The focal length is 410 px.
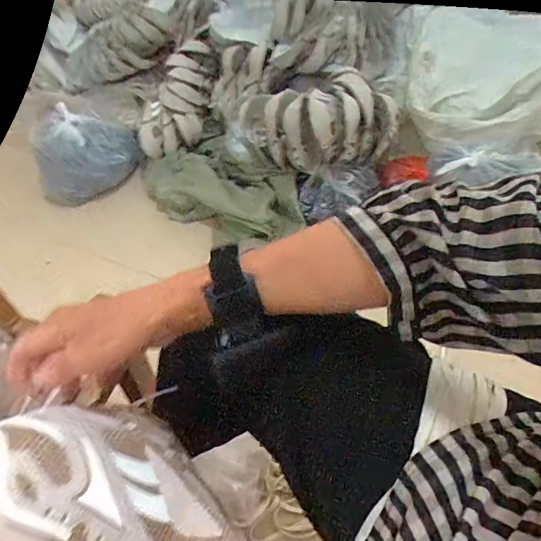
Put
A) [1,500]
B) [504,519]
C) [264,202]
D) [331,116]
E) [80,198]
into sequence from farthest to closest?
[80,198] → [264,202] → [331,116] → [504,519] → [1,500]

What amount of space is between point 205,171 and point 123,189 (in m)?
0.274

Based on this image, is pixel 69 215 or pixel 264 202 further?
pixel 69 215

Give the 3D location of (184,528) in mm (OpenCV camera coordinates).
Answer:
(-59, 178, 282)

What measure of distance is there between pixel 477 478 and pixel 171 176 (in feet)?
3.622

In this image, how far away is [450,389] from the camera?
344 mm

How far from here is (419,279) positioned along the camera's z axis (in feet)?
0.926

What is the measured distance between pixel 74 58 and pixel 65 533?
1790mm

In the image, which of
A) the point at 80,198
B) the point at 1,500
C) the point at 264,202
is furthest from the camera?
the point at 80,198

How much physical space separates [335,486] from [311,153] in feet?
2.456

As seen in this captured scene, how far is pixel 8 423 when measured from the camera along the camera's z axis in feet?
0.875

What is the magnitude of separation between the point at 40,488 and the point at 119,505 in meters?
0.050

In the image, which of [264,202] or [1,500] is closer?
[1,500]

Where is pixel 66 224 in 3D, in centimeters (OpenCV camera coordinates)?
(-60.4, -13.7, 120.9)

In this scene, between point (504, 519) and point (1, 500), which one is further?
point (504, 519)

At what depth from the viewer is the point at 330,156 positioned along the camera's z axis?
977mm

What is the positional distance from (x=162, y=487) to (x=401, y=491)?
17.5cm

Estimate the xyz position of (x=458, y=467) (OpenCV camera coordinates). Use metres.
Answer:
(0.135, 0.141, 0.294)

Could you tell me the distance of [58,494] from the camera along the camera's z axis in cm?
23.8

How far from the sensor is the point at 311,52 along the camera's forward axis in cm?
105.8

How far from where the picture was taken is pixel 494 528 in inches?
10.17

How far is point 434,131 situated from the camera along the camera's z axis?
37.10 inches

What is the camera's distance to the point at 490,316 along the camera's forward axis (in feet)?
0.837
